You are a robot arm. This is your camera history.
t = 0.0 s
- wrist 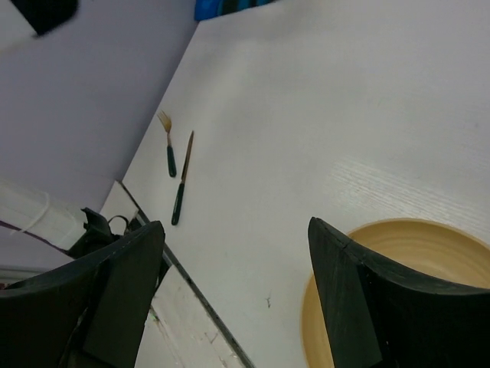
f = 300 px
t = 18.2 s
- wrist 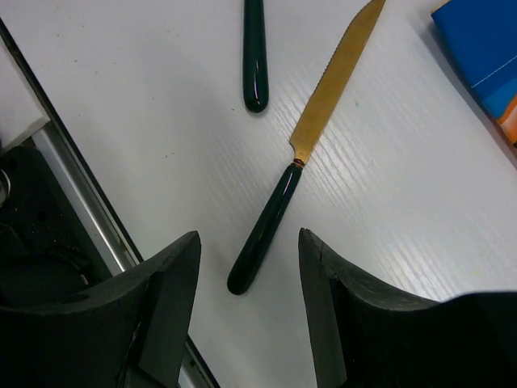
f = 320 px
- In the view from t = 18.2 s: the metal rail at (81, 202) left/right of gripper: Left
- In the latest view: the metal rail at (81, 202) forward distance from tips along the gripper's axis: 4.8 cm
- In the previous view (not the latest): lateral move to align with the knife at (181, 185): 11.7 cm left
